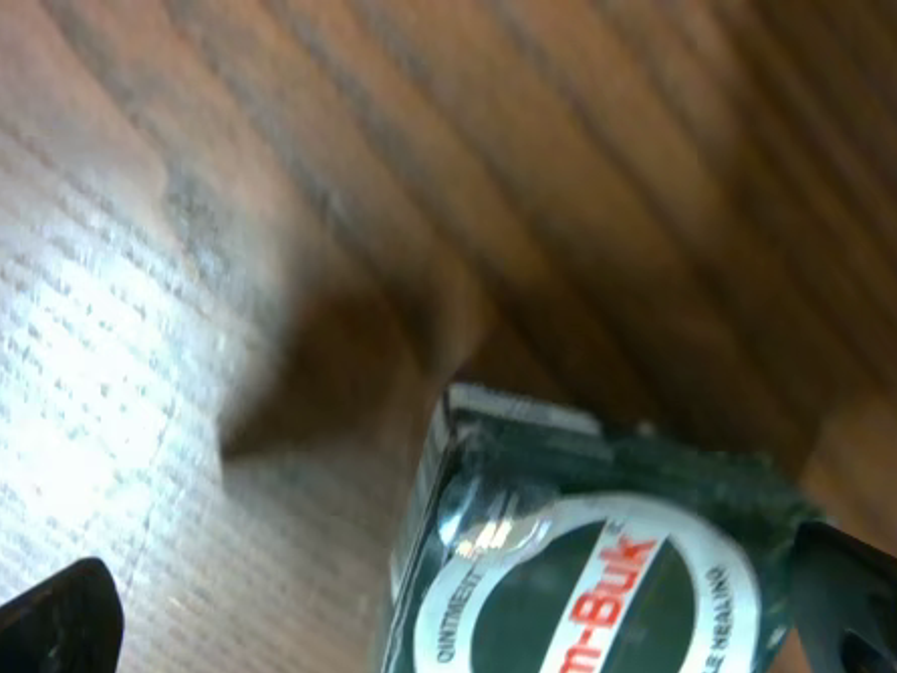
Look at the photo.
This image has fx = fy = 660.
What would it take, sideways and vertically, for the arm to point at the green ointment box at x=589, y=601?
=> Right: 2.4 centimetres and down: 0.3 centimetres
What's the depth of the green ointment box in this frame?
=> Roughly 9.9 centimetres
